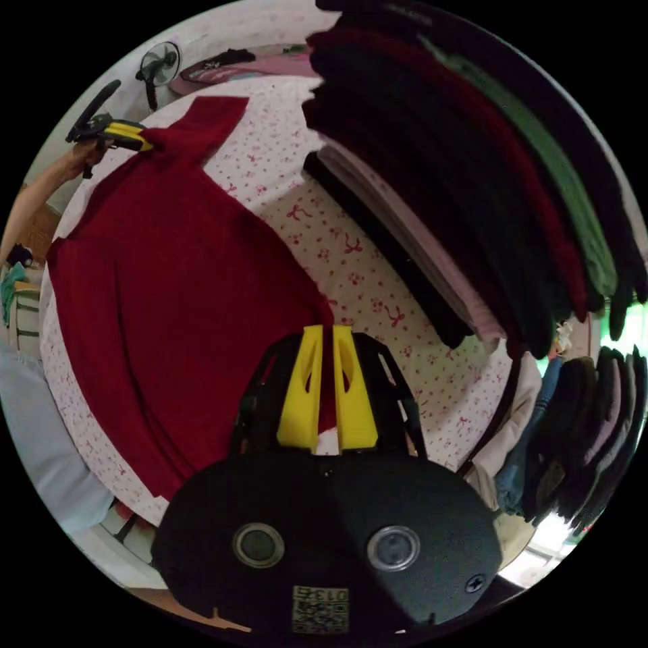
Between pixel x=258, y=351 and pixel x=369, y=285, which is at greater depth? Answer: Pixel x=369, y=285.
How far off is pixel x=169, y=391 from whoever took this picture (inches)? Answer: About 6.9 inches.
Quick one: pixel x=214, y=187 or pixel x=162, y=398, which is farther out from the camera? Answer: Pixel x=214, y=187.
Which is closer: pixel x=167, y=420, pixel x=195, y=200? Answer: Pixel x=167, y=420.
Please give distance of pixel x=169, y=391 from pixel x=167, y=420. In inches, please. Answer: About 1.6 inches.
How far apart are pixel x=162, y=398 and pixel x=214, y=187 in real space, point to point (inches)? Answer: About 11.8 inches.
